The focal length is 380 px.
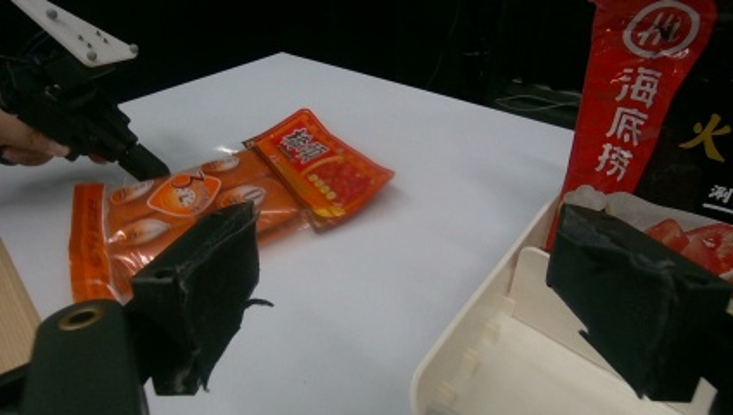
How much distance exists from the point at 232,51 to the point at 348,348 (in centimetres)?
131.8

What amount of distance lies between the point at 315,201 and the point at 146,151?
176 mm

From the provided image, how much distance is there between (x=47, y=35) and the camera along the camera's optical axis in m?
0.28

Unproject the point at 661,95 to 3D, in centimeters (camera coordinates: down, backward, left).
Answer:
(-5.1, -17.2, -13.6)

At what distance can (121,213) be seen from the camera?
0.31 m

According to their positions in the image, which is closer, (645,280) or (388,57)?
(645,280)

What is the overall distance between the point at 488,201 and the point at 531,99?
1896 millimetres

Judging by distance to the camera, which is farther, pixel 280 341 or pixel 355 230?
pixel 355 230

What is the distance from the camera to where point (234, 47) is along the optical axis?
51.17 inches

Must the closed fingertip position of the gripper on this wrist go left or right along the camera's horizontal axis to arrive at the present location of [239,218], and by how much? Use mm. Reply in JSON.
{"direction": "left", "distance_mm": 36}

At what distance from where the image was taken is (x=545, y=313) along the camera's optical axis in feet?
0.72

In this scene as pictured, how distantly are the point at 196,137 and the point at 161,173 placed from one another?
0.12 metres

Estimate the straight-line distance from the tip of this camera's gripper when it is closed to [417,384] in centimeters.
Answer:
8.5

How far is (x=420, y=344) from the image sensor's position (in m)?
0.23

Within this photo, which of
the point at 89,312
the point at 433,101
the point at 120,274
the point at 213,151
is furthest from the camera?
the point at 433,101

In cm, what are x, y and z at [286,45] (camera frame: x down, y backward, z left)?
(-64.8, -150.7, 31.9)

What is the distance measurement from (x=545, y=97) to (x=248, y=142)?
2.00 meters

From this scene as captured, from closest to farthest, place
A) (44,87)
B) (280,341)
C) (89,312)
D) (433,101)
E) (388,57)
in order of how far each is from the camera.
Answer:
(89,312), (280,341), (44,87), (433,101), (388,57)

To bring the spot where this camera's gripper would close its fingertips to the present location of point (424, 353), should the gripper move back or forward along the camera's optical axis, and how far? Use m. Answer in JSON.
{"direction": "forward", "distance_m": 0.114}

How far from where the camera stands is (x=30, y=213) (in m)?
0.35

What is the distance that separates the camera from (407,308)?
9.96 inches

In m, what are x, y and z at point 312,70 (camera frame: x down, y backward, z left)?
(-0.236, -0.648, 0.092)

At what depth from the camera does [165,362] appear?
0.06 meters

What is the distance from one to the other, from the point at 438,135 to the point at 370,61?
1.32 meters

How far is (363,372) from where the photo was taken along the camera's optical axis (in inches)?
8.62

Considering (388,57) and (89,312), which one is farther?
(388,57)

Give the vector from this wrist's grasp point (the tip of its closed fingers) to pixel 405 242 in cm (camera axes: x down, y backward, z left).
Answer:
(2.2, -19.1, -2.3)
